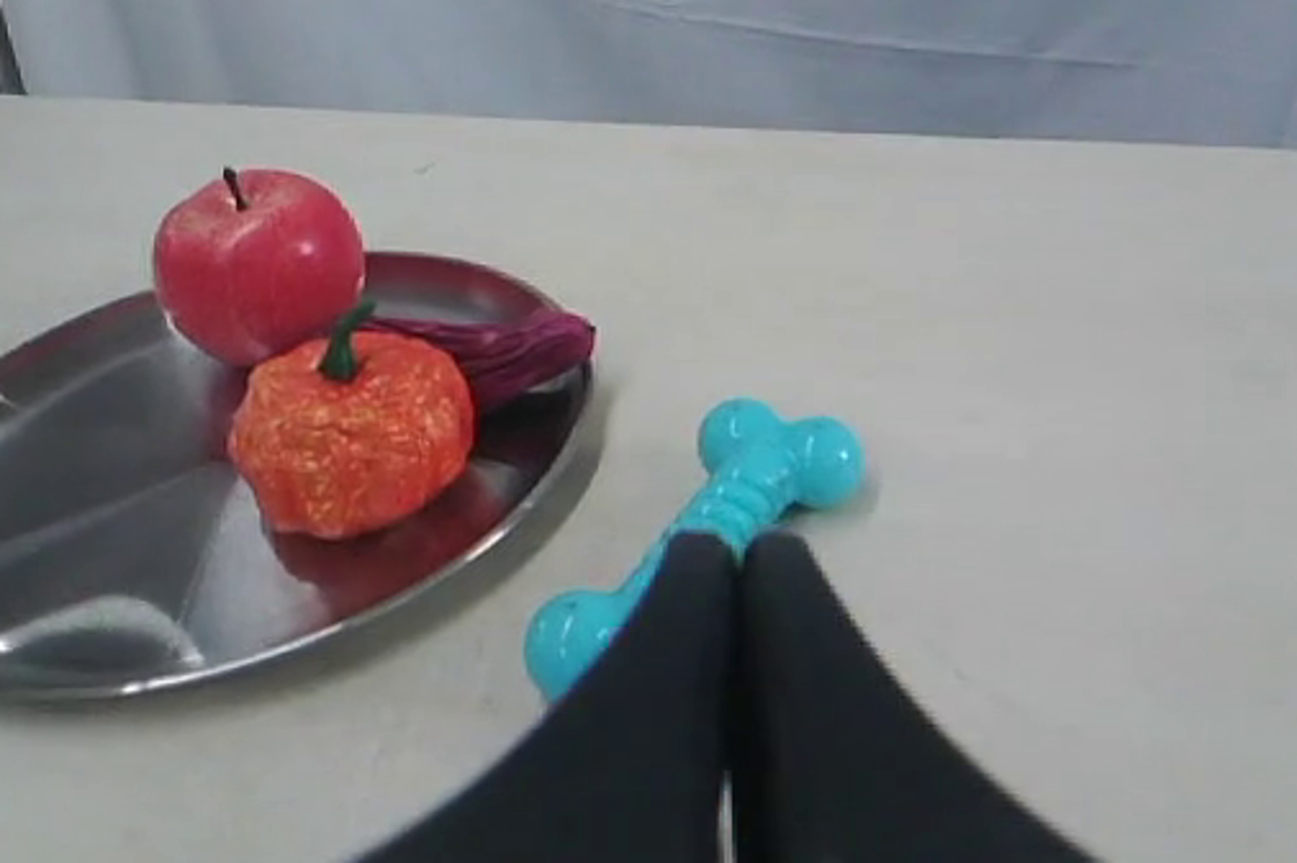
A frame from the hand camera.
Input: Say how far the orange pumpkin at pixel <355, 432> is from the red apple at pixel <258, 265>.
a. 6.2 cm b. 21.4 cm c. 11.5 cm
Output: c. 11.5 cm
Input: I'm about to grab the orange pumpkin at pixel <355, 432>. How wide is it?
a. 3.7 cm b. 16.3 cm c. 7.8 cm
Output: c. 7.8 cm
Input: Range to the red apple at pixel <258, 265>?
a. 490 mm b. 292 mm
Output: a. 490 mm
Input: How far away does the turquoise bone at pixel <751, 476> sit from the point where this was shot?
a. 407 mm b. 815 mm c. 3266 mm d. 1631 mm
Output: a. 407 mm
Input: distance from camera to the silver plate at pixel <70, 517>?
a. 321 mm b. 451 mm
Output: b. 451 mm
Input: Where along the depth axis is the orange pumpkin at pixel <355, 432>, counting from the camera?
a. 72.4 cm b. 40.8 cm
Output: b. 40.8 cm
